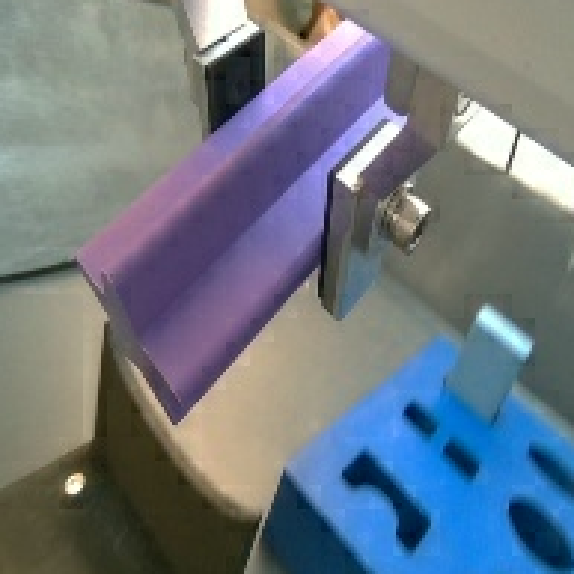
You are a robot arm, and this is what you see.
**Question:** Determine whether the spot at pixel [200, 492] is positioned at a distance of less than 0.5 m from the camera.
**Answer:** yep

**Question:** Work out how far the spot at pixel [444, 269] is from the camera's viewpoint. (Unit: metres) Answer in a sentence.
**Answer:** From where the picture was taken, the spot at pixel [444, 269] is about 0.569 m away.

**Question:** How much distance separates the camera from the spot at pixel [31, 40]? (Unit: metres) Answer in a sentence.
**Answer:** The range from the camera to the spot at pixel [31, 40] is 0.409 m.

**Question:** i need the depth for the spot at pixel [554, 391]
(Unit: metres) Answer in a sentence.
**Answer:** Measured from the camera, the spot at pixel [554, 391] is 0.505 m away.

